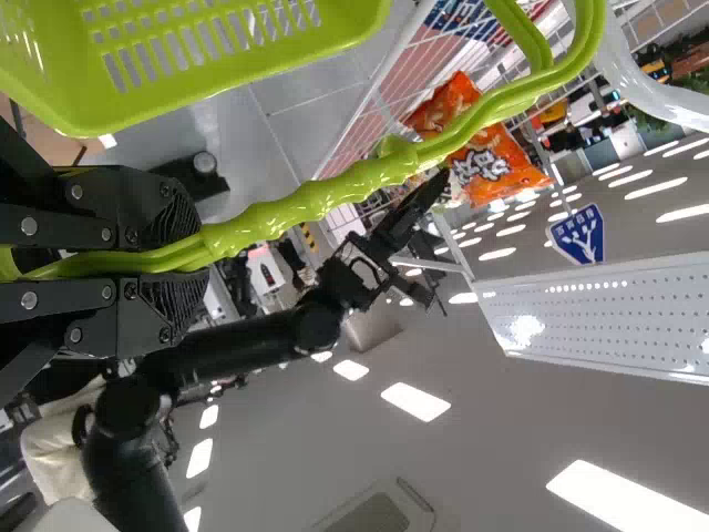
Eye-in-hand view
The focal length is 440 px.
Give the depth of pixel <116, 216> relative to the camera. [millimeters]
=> About 147 millimeters.
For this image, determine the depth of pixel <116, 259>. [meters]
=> About 0.148 meters.
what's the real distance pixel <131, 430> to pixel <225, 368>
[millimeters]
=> Just about 130 millimeters.
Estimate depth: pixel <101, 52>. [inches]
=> 11.6 inches.
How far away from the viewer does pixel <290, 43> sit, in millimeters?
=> Looks like 320 millimeters.
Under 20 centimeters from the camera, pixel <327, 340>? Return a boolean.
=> False
